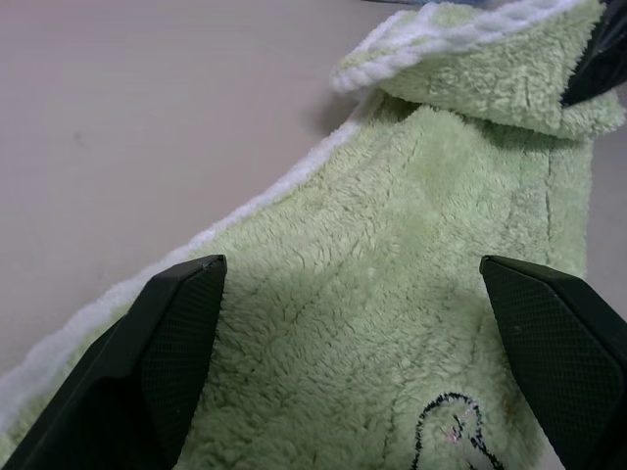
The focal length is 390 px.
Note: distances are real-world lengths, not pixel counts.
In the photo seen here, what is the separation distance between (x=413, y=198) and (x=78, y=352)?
10.1cm

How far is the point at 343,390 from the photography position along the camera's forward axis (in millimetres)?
87

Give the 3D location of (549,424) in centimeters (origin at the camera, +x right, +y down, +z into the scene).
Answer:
(4.5, 3.6, 7.3)

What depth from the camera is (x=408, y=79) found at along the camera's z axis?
0.143 meters

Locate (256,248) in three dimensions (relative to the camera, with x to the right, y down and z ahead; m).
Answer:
(-0.016, 0.003, 0.106)

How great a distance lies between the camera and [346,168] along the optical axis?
135mm

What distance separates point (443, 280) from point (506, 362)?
0.089ft

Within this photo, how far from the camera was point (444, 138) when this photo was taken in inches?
5.67

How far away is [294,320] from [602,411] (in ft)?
0.202

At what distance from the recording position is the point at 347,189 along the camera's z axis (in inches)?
4.83

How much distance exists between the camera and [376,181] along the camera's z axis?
125 mm

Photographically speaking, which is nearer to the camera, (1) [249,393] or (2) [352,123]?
(1) [249,393]

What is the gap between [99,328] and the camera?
3.35 inches

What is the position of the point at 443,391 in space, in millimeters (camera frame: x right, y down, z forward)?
(30, 36, 89)

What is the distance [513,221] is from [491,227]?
1.0 cm

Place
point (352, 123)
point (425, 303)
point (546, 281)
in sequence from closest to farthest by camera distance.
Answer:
point (546, 281)
point (425, 303)
point (352, 123)

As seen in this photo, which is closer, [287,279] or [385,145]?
[287,279]

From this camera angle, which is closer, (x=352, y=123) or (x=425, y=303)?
(x=425, y=303)

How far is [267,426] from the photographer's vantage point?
81mm

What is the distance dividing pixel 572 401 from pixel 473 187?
0.086 metres

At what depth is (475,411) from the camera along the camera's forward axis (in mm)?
87

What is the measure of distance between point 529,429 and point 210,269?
80 millimetres

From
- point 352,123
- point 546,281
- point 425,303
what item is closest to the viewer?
point 546,281
